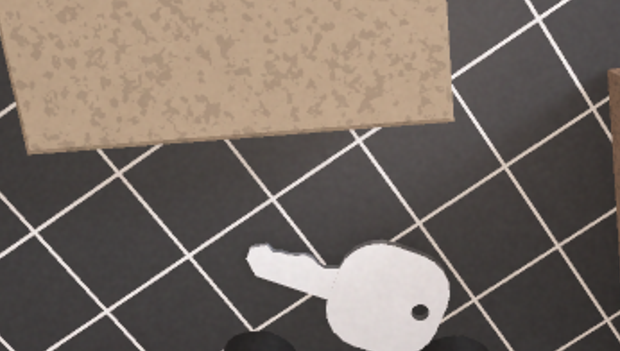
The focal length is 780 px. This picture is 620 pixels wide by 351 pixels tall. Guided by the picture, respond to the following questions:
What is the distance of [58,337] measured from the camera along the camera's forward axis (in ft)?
0.602

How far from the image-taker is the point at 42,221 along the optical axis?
17.6 cm

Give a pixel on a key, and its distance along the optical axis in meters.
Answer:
(368, 292), 0.171 meters

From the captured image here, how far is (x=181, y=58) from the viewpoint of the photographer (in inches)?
4.73

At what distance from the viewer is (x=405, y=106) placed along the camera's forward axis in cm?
11.9

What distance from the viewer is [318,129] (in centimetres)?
12.1

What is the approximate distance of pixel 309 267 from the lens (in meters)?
0.171
